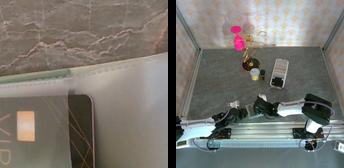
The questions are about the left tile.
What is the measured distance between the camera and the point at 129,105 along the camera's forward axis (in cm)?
8.7

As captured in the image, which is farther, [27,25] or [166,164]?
[27,25]

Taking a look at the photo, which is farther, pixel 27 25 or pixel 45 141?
pixel 27 25

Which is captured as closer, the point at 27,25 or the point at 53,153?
the point at 53,153

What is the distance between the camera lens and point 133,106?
86mm

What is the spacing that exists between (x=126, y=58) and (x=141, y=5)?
0.74 inches

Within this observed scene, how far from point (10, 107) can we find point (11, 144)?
0.014 meters

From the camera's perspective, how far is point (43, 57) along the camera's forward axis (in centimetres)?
11.4

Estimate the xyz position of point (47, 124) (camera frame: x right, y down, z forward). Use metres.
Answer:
(-0.013, 0.014, 0.099)

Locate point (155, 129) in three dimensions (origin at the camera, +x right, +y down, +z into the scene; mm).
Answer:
(21, 13, 83)

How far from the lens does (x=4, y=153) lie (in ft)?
0.356

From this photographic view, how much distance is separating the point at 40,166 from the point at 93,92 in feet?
0.110

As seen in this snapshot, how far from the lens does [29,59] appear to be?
0.387 ft

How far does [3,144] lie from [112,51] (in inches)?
2.19

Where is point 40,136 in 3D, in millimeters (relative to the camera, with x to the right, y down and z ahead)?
(-16, 19, 100)

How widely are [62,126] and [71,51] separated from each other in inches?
1.19

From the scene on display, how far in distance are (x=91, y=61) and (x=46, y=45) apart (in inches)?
0.86

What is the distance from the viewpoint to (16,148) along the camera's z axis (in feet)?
0.347

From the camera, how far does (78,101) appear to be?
9.3 cm

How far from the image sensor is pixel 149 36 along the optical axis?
0.311 ft

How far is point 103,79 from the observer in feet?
0.299
